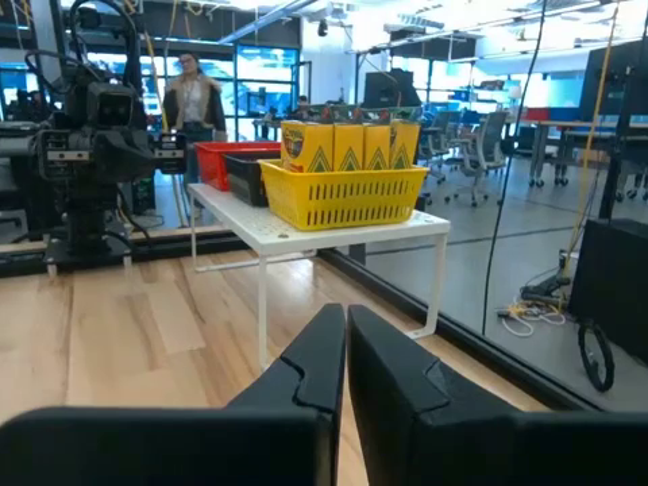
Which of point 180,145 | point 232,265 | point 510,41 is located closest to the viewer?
point 180,145

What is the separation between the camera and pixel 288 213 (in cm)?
43.7

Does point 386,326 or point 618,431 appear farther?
point 386,326

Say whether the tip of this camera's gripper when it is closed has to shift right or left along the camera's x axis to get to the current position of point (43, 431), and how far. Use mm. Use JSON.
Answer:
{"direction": "left", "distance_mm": 29}

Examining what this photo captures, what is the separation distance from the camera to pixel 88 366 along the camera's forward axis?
42.6 cm

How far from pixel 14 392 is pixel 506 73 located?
16.855 feet

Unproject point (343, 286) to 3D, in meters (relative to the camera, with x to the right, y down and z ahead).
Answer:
(0.028, 0.065, 0.647)

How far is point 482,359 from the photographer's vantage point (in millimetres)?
465

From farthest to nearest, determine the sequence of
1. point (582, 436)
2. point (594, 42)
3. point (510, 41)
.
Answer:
point (510, 41) → point (594, 42) → point (582, 436)

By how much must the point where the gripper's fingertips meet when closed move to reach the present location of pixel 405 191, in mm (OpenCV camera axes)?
(77, -73, 349)

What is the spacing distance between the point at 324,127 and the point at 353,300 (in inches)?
11.16

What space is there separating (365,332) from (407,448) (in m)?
0.03

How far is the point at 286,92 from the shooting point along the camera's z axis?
437.7cm

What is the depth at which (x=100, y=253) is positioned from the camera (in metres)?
0.68

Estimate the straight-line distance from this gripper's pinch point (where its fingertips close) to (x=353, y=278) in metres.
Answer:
0.57

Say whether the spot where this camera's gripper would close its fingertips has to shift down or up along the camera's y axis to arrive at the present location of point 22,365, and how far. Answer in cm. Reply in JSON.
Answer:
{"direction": "down", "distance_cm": 10.2}

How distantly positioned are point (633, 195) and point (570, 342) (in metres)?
1.85

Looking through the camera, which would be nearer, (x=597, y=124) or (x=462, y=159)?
(x=597, y=124)

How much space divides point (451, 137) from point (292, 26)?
2022 millimetres

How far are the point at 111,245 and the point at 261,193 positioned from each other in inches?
13.30

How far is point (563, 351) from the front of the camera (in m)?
2.16

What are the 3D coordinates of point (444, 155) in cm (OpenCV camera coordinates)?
(136.3, -98.5, 500.3)

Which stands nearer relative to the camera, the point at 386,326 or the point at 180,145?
the point at 386,326

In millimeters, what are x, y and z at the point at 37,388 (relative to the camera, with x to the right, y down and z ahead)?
(-264, 134, 390)

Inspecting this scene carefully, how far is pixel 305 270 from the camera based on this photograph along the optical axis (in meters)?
0.71

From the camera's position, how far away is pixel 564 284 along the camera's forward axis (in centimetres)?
295.1

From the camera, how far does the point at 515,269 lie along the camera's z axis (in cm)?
328.7
